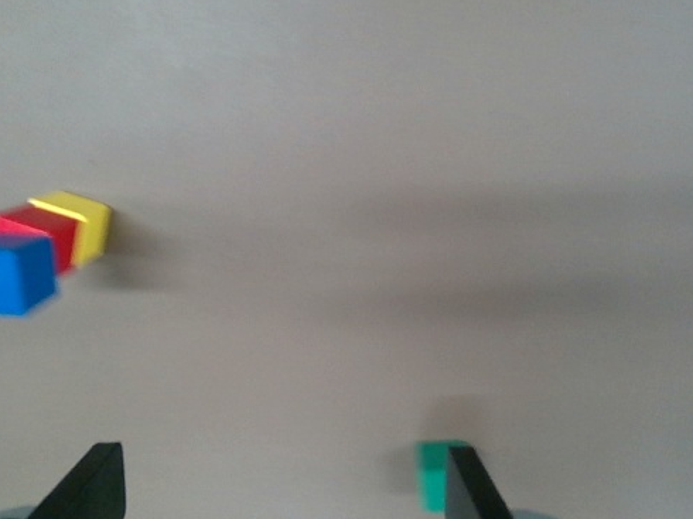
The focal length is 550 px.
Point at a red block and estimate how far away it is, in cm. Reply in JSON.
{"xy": [27, 219], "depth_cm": 44.5}
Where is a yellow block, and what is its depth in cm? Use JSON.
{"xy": [92, 215], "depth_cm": 49.3}
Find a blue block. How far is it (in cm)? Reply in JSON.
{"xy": [4, 276], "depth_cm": 38.6}
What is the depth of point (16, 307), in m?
0.393
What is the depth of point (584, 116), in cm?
47.2
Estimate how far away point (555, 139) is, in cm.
47.9
